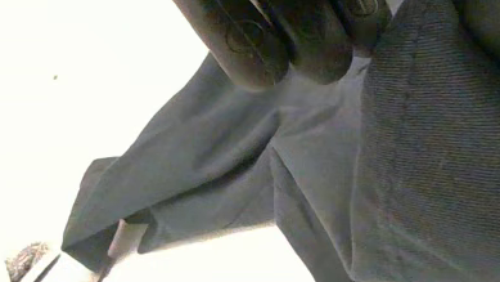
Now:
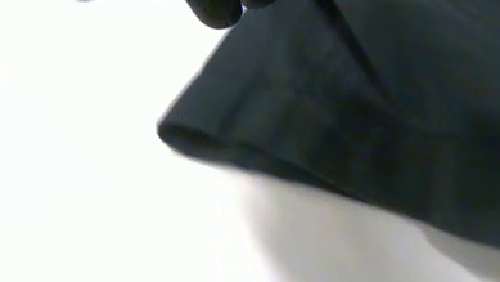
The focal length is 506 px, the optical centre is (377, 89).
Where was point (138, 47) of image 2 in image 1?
[243, 244]
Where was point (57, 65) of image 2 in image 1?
[167, 263]
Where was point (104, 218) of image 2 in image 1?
out of view
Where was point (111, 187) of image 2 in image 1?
out of view
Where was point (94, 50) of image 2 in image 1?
[202, 247]
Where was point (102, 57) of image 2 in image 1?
[209, 255]
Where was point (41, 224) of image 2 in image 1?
out of view
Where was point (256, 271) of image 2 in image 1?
out of view
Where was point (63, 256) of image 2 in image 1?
out of view
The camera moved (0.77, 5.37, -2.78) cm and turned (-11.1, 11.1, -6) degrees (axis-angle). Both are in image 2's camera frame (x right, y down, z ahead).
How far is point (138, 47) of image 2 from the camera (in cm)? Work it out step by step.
Same point in image 1: (243, 244)
Lens distortion: small
Without the rotation = (243, 244) rotated by (11.1, -11.1, 6) degrees = (127, 129)
Disparity in y = 129 − 47 = 82 px
Pixels from centre = 129 − 89 = 40 px
Depth = (focal length × move down − pixels from centre × move ahead) ÷ disparity = (506 × 5.37 − 40 × (-2.78)) ÷ 82 = (2717.22 − (-111.2)) ÷ 82 = 2828.42 ÷ 82 = 34.5 cm
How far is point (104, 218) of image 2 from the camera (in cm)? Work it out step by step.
Same point in image 1: out of view, so can't triangulate
Depth ≈ 25.9 cm
